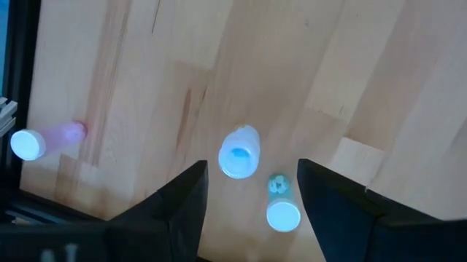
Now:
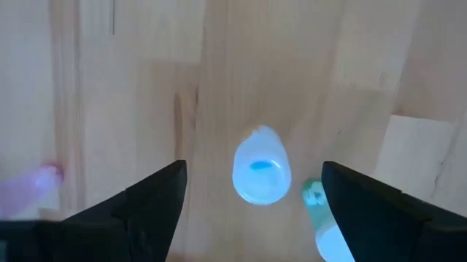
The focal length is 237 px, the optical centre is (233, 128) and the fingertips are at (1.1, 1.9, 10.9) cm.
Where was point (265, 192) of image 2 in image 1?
[238, 170]
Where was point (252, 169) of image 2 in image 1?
[233, 154]
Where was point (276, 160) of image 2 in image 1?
[252, 151]
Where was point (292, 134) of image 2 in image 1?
[269, 136]
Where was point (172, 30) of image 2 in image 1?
[197, 41]
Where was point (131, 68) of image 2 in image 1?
[160, 63]
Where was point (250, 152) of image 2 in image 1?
[234, 141]
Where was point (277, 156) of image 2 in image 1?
[253, 149]
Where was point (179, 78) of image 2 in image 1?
[194, 78]
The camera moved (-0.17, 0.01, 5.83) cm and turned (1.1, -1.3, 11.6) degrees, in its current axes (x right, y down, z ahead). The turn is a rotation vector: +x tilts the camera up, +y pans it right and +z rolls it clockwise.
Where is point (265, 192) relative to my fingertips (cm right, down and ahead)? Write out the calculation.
In image 1: (238, 170)
Lens distortion: small
With the camera's turn undone = (238, 170) rotated by (-1.1, 1.3, -11.6) degrees = (252, 172)
Parallax in y = 172 - 192 = -20 px
Pixels from centre = 172 - 128 = 44 px
Depth = (focal length * move down - pixels from centre * move ahead) / parallax = (237 * 0.01 - 44 * 5.83) / (-20) = (2.37 - 256.52) / (-20) = -254.15 / (-20) = 12.7 cm
Right of the camera = (x - centre x) * depth / focal length = (265 - 233) * 12.7 / 237 = 1.7 cm
Down from the camera = (y - centre y) * depth / focal length = (192 - 128) * 12.7 / 237 = 3.4 cm
From the fingertips = (right, down, depth) - fingertips = (1.7, 3.4, 12.7) - (1.1, 1.9, 10.9) = (0.6, 1.5, 1.8) cm
Between the fingers? no
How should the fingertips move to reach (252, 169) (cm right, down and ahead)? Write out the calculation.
In image 1: (233, 154)
Lens distortion: small, but there's too little parallax to triangulate reliably
Depth by eye: about 12.2 cm
Right of the camera = (x - centre x) * depth / focal length = (252 - 233) * 12.2 / 237 = 1.0 cm
Down from the camera = (y - centre y) * depth / focal length = (169 - 128) * 12.2 / 237 = 2.1 cm
From the fingertips = (right, down, depth) - fingertips = (1.0, 2.1, 12.2) - (1.1, 1.9, 10.9) = (-0.1, 0.2, 1.3) cm
Between the fingers? maybe
